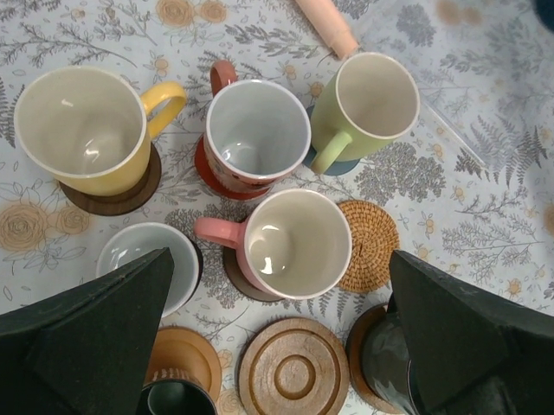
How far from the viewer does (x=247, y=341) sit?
0.35 m

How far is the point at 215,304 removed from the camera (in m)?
0.35

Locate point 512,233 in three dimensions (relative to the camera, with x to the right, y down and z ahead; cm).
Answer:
(29.5, 3.2, 45.7)

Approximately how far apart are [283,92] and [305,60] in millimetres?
158

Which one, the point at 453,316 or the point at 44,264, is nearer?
the point at 453,316

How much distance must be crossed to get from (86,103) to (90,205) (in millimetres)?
93

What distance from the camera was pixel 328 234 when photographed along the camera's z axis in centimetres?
30.5

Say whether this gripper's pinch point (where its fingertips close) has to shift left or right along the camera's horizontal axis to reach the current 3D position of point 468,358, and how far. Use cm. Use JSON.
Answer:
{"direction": "right", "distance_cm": 4.3}

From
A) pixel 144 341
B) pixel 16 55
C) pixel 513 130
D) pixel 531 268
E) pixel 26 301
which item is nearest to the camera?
pixel 144 341

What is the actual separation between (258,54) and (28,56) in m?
0.23

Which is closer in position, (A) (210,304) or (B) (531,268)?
(A) (210,304)

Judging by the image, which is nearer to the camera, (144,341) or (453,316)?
(453,316)

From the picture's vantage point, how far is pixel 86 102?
0.29 metres

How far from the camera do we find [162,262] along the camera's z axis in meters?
0.14

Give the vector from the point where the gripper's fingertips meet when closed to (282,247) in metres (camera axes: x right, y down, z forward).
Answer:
(0.005, 0.020, 0.224)

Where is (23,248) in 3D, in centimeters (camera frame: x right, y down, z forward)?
(-21.9, 3.6, 32.3)

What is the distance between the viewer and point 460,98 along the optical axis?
47.6 cm

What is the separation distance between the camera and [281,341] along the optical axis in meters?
0.35

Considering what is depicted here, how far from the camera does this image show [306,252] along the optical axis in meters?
0.35

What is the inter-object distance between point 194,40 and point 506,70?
422mm

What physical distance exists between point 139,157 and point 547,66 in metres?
0.58

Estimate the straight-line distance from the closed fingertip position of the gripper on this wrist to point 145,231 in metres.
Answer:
0.16

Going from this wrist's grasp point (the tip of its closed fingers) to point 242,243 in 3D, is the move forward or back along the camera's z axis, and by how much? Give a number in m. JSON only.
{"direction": "forward", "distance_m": 0.115}

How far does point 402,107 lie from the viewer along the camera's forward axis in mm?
345

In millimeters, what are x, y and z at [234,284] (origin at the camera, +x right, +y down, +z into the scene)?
(-41, 73, 355)

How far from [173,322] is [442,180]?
343mm

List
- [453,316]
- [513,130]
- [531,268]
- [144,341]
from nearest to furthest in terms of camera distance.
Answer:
[453,316] → [144,341] → [531,268] → [513,130]
